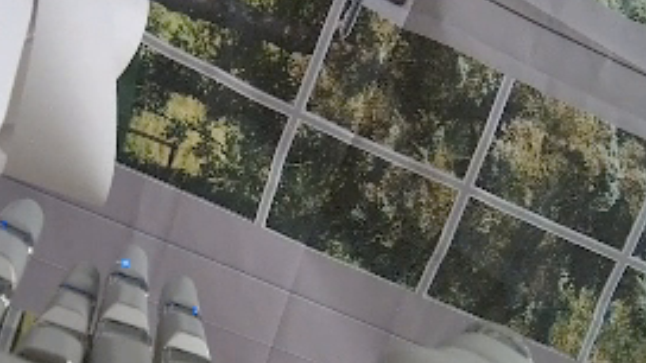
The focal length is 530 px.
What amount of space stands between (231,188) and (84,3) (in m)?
0.255

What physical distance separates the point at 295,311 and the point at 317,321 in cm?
2.7

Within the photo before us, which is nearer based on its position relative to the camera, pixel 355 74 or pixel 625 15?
pixel 355 74

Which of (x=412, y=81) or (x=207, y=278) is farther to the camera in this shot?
(x=412, y=81)

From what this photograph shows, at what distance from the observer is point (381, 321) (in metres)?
0.598

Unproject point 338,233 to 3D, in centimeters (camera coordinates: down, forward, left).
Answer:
(5.3, 58.3, -1.3)

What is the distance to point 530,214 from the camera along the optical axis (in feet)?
2.094

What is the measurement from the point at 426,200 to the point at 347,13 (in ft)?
0.654

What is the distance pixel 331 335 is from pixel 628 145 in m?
0.374

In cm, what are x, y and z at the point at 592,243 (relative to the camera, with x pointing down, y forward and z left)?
(6.8, 65.7, -28.7)

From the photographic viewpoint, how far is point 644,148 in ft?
2.208

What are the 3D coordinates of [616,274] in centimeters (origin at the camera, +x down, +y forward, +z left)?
(10.1, 66.5, -31.6)

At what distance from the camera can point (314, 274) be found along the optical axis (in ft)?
1.868

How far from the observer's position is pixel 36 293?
44.2 centimetres

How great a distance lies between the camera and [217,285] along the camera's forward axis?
0.516m

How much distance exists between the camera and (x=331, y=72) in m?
0.579

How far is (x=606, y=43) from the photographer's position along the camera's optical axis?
2.177 feet

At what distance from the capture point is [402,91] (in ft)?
1.971

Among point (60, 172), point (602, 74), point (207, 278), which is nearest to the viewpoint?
point (60, 172)

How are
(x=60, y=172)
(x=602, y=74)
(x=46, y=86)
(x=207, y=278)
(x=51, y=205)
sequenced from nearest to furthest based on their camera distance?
(x=46, y=86) < (x=60, y=172) < (x=51, y=205) < (x=207, y=278) < (x=602, y=74)

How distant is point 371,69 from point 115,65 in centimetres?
30.3

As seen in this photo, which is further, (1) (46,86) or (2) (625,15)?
(2) (625,15)

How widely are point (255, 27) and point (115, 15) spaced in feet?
0.717
